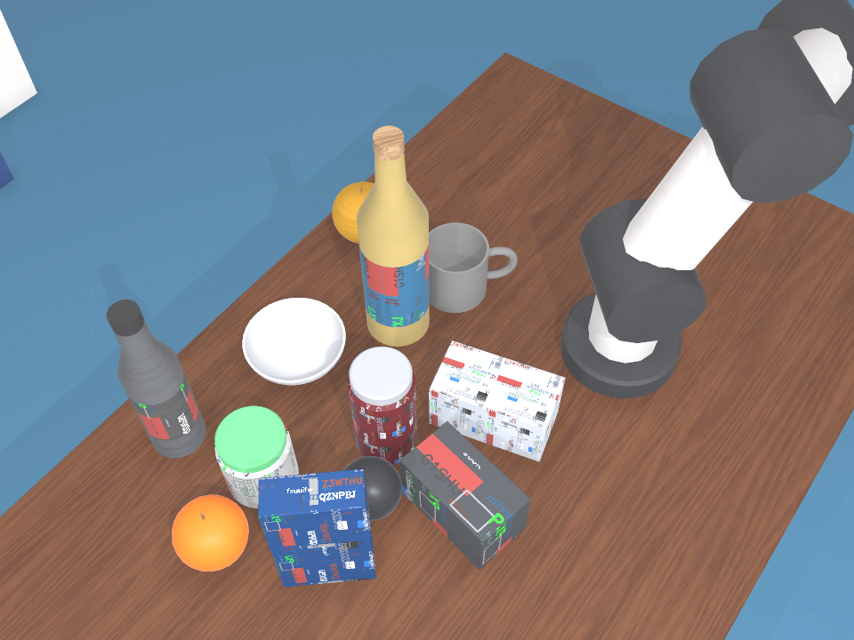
(1) What's the spatial distance between the box at column 318, row 526 and the bowl at column 294, row 340? Report lengths in inches. Use a full sentence.
Solution: The distance of the box at column 318, row 526 from the bowl at column 294, row 340 is about 13.0 in.
(2) Could you estimate how far point column 149, row 236 is from the camera? Report lengths in inches. Use a full sentence.
Solution: The distance from the camera to point column 149, row 236 is 85.7 in.
(3) Distance of the bowl at column 294, row 340 from the lens? Report lengths in inches. Use a full sentence.
Solution: The estimated depth of the bowl at column 294, row 340 from the camera is 43.7 in.
(4) How far off is point column 149, row 236 from point column 443, row 407? Report lengths in inches. Use a full sentence.
Solution: Going straight from point column 443, row 407 to point column 149, row 236 covers 54.2 in.
(5) Find the real distance, not the image one, between point column 669, row 311 and point column 828, row 521. Report lengths in inches. Use a full sentence.
Solution: The 3D distance between point column 669, row 311 and point column 828, row 521 comes to 40.6 in.
(6) Point column 568, row 399 and the box at column 318, row 526: which one is nearer to the camera? Use a full sentence.
Solution: Out of point column 568, row 399 and the box at column 318, row 526, closest to the camera is the box at column 318, row 526.
(7) Depth-wise, which is further back, point column 828, row 521 or point column 443, row 407? Use a full sentence.
Solution: In terms of distance to the camera, between point column 828, row 521 and point column 443, row 407 the larger belongs to point column 828, row 521.
(8) Give me the depth of point column 621, row 360. Report lengths in inches. Use a full sentence.
Solution: The distance from the camera to point column 621, row 360 is 41.3 in.
